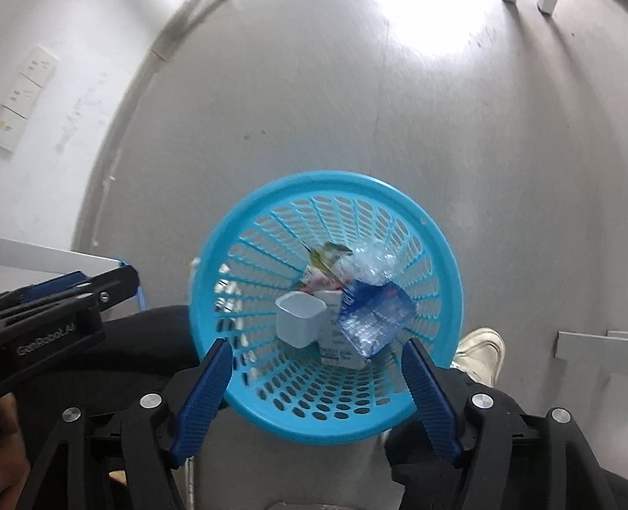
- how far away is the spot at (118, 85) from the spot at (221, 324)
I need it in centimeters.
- Approximately 79.1 centimeters
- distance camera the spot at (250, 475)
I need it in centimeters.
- Approximately 46.9 centimeters
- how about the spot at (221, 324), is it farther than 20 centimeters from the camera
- Yes
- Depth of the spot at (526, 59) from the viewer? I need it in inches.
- Approximately 19.4 inches
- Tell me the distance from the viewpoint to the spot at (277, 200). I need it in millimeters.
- Approximately 300 millimeters
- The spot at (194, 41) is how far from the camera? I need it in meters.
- Approximately 0.718 meters
